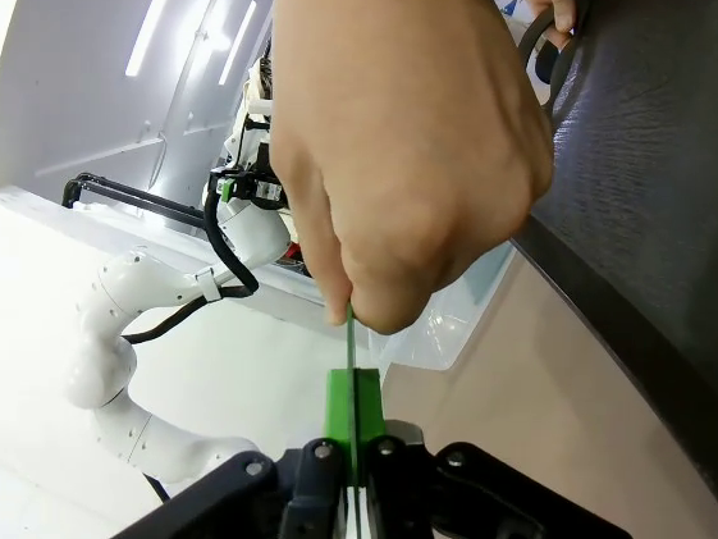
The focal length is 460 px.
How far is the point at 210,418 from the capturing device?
198.8 cm

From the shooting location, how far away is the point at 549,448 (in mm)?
348

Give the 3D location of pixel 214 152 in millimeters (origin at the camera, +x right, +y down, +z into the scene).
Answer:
(-1872, -1513, 5677)

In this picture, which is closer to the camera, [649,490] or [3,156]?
[649,490]

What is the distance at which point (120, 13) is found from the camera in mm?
2200

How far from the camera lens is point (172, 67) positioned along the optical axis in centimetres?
339.3

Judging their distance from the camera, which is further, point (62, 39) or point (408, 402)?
point (62, 39)

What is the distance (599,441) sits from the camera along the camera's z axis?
0.30 meters

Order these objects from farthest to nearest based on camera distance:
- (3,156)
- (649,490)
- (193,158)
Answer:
1. (193,158)
2. (3,156)
3. (649,490)

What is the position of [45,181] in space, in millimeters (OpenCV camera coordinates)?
(-1796, -507, 2193)

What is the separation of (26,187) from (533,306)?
2.54 meters

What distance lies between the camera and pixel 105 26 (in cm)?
211.1

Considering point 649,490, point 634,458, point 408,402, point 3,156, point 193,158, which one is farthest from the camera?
point 193,158

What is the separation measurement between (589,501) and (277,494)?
0.28 m

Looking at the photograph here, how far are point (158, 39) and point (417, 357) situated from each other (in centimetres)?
330.0

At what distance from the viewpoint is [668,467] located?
0.732 ft

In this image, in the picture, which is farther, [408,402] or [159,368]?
[159,368]

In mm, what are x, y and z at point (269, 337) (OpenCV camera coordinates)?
(-362, 275, 1835)

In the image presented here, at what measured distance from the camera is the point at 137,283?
690mm

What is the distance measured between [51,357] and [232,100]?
14.995 ft

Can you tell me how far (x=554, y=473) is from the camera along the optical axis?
1.078ft

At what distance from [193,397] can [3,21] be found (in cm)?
190.3

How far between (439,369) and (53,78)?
7.793 ft
